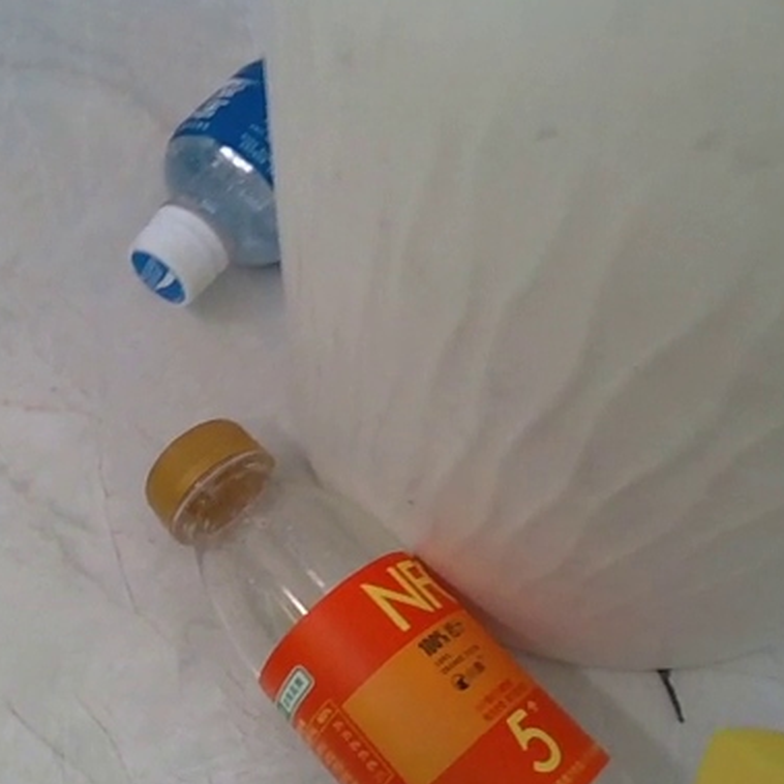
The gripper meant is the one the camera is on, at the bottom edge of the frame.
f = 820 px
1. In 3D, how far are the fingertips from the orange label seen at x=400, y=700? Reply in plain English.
Something like 11.3 centimetres.
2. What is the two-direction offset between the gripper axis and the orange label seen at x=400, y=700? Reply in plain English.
Go 2.9 centimetres right and 6.6 centimetres down.
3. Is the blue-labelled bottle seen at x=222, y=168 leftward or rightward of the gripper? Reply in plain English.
left
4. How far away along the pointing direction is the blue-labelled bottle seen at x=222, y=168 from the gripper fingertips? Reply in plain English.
22.9 centimetres along the approach axis.
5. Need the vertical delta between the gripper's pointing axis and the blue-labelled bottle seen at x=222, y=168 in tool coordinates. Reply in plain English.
Moving 4.3 centimetres up aligns it.
